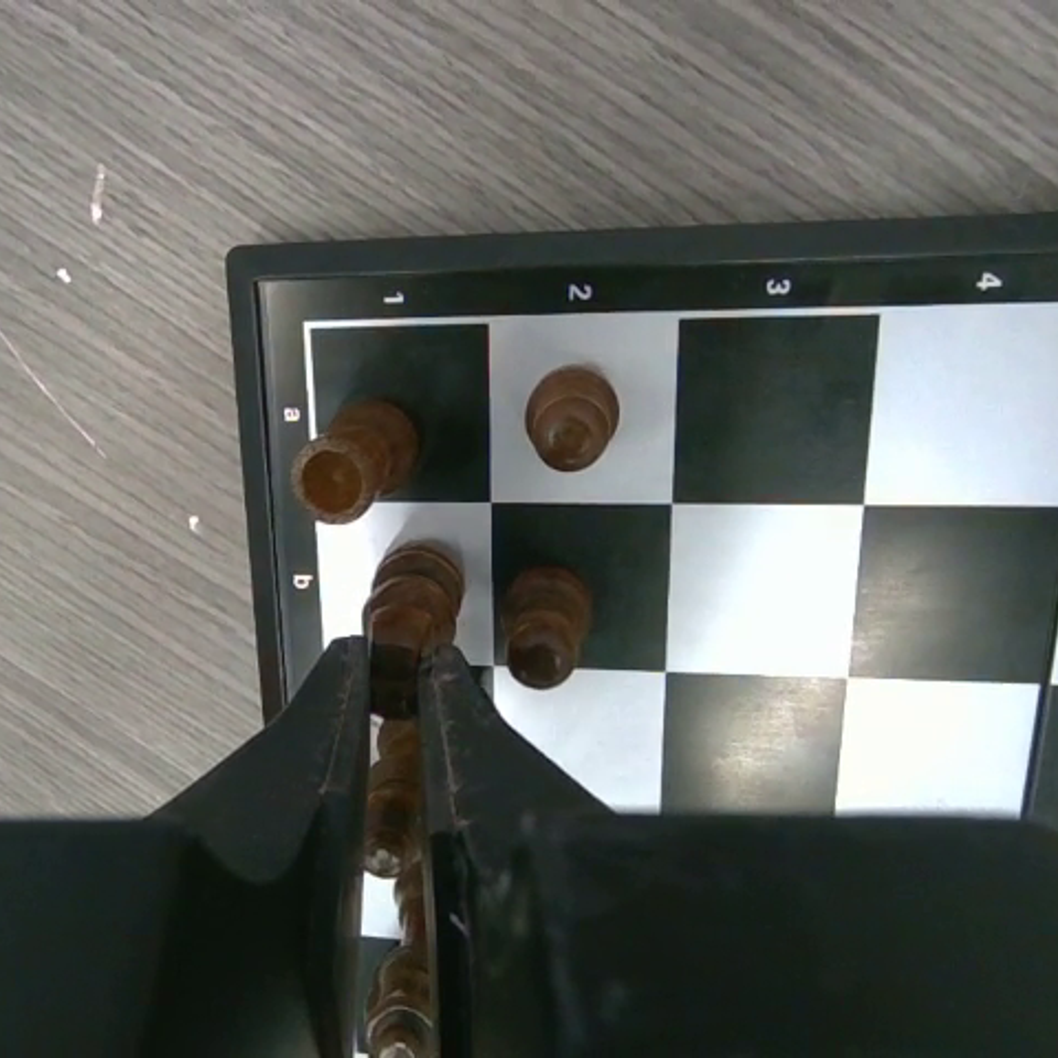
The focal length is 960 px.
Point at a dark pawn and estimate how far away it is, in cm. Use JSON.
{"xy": [574, 408], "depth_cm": 14.7}
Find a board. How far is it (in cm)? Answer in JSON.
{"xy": [948, 530], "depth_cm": 15.9}
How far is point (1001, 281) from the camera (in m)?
0.148
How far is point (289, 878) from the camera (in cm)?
6.1
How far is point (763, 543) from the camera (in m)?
0.165
